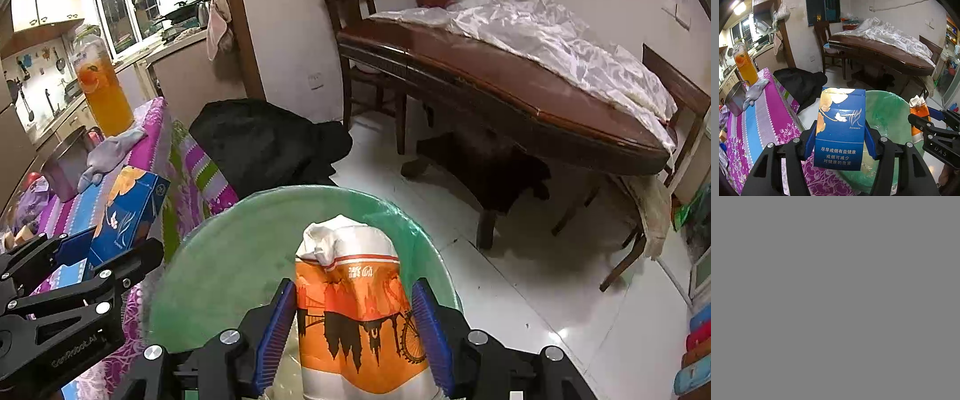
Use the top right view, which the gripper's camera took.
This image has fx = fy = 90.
closer to camera: the purple floral cloth @ (764, 108) or the black bag @ (800, 84)? Answer in a sentence. Of the purple floral cloth @ (764, 108) and the black bag @ (800, 84), the shallower in depth is the purple floral cloth.
Using depth, how far is the purple floral cloth @ (764, 108) from the cup @ (918, 108)? No need to be exact. Answer in a sentence. The Euclidean distance from the purple floral cloth @ (764, 108) to the cup @ (918, 108) measures 16 in.
Checking: how far is the cup @ (918, 108) from my camera right now? No need to be exact. Answer in a sentence. The scene depth at the cup @ (918, 108) is 5 in.
